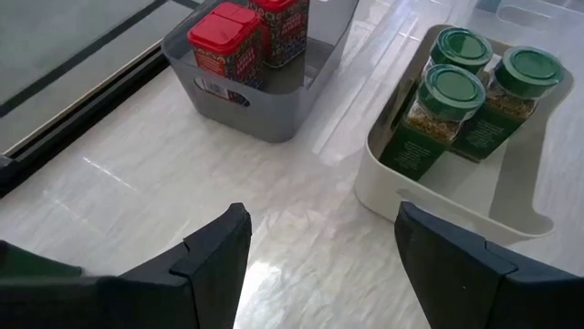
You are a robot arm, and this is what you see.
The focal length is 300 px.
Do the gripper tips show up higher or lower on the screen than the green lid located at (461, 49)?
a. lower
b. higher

a

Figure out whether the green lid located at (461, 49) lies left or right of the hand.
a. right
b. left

a

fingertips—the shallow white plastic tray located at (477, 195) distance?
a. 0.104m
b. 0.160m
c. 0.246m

c

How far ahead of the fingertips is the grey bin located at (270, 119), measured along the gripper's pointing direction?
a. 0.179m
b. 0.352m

a

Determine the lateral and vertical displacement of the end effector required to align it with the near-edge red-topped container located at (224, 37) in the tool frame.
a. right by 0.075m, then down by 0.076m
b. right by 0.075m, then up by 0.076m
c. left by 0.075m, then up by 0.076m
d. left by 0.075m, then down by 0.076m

c

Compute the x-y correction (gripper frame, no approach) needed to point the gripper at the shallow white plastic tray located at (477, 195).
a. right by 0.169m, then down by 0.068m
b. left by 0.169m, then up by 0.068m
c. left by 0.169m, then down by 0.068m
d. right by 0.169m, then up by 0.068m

a

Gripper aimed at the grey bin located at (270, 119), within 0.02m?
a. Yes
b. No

b

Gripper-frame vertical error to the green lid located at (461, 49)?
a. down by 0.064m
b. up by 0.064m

b

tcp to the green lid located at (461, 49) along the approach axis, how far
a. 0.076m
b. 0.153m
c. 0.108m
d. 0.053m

b

